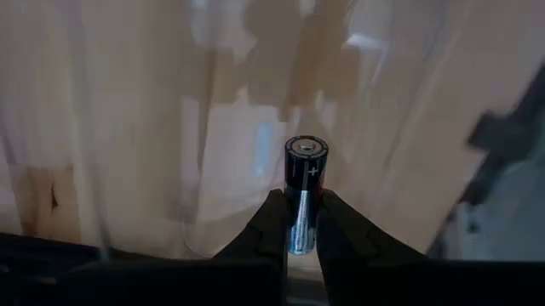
the silvery Energizer battery at (x=307, y=149) depth value ... 9.0 cm
